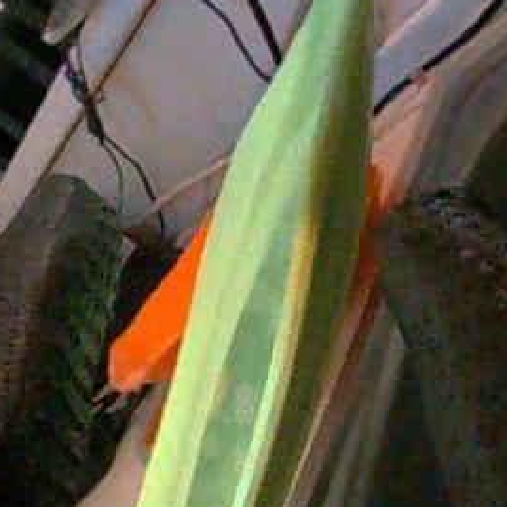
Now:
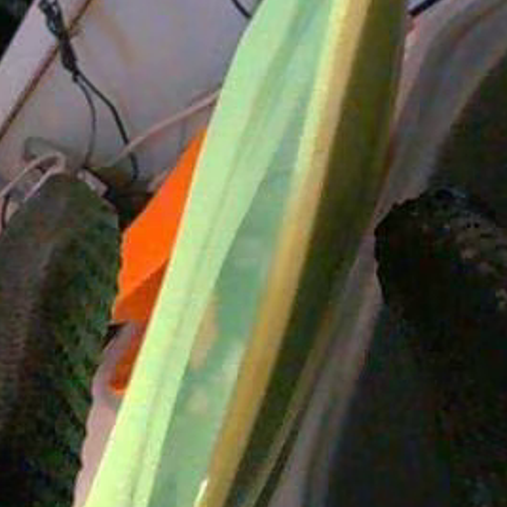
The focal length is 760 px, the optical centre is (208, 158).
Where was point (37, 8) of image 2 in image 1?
[63, 77]
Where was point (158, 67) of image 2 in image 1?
[181, 127]
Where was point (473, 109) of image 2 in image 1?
[485, 161]
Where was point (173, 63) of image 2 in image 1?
[196, 123]
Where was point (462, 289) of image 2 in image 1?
on the gripper
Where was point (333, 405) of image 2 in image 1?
[361, 458]
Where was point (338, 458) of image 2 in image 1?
out of view
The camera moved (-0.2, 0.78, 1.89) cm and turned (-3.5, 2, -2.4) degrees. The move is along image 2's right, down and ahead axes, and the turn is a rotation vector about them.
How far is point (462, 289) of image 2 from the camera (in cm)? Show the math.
Match in image 1: it moves with the camera, so can't triangulate
Depth by eye: about 7.9 cm
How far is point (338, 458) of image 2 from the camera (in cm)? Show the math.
Match in image 1: out of view, so can't triangulate
Depth by eye: about 27.1 cm
